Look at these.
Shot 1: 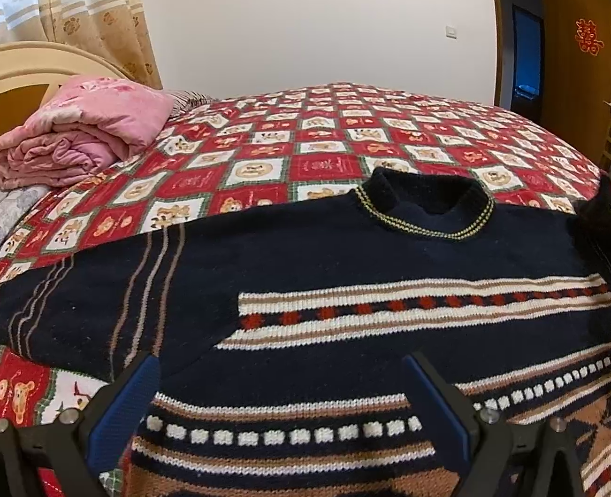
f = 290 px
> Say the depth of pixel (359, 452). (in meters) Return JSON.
{"result_m": 0.113}
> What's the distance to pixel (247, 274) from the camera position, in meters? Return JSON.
{"result_m": 0.222}
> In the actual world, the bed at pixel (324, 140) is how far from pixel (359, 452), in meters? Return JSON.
{"result_m": 0.482}
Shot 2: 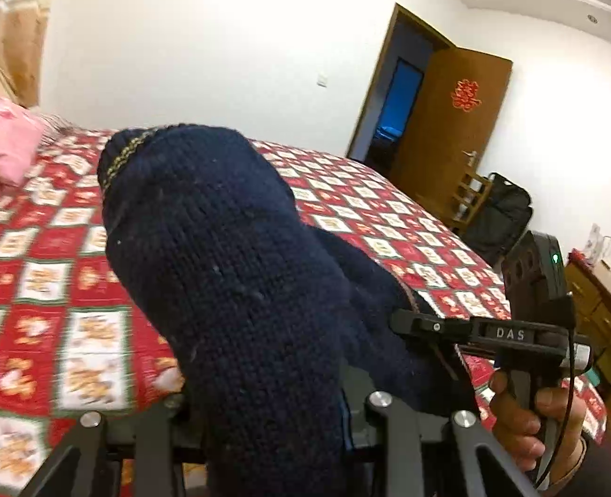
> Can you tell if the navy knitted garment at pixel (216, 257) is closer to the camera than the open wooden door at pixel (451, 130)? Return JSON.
{"result": true}
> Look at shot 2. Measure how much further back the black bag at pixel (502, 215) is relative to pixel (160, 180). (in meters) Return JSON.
{"result_m": 1.792}
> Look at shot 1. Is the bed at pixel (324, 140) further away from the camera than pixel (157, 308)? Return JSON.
{"result": true}
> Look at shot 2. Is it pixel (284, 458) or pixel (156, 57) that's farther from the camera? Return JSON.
{"result": "pixel (156, 57)"}
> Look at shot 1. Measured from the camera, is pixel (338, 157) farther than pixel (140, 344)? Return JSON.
{"result": true}
